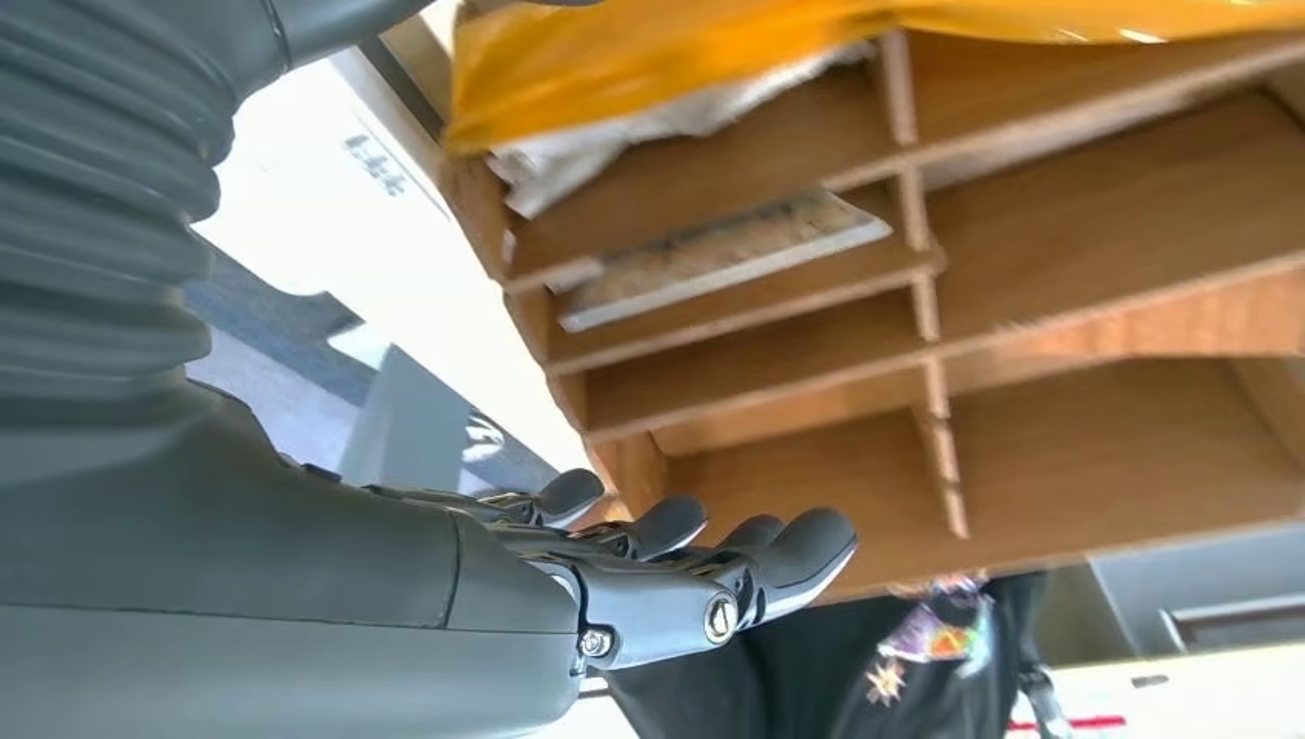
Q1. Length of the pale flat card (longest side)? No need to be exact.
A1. around 0.08 meters

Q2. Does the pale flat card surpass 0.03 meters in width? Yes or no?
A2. no

